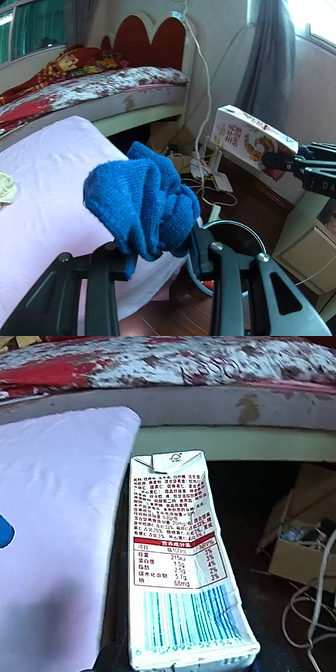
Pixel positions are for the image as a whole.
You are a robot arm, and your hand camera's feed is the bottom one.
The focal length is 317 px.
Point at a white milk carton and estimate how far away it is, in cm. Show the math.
Pixel: (185, 567)
Edges: (128, 584), (233, 574)
Size in pixels = √((233 − 128)² + (584 − 574)²) = 105 px
Real size ≈ 3.4 cm
Distance = focal length × real size / size in pixels = 317 × 3.4 / 105 = 10.3 cm
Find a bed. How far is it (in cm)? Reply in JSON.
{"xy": [138, 372], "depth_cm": 60.5}
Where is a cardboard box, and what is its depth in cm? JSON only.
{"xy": [304, 552], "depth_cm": 77.1}
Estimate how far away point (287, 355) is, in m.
0.650
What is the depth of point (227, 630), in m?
0.087
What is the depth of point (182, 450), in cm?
75.1
